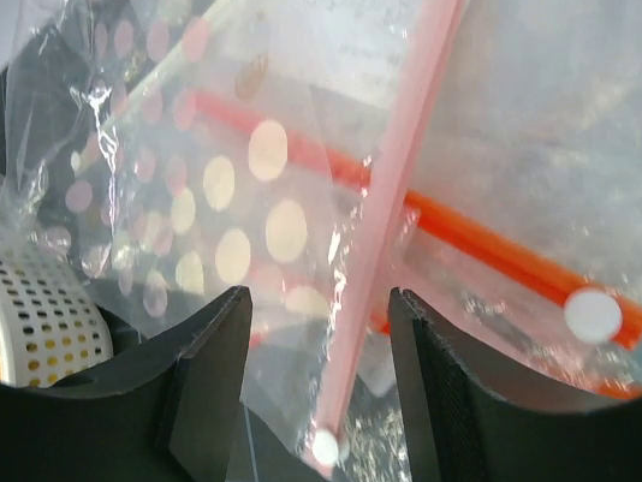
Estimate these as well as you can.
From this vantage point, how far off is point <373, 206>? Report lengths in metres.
0.198
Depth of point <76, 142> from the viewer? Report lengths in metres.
0.380
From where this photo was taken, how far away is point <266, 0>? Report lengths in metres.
0.240
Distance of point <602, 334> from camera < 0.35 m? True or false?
true
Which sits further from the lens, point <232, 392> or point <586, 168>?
point <586, 168>
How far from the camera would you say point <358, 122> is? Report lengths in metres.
0.215
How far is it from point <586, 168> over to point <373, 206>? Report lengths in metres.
0.080
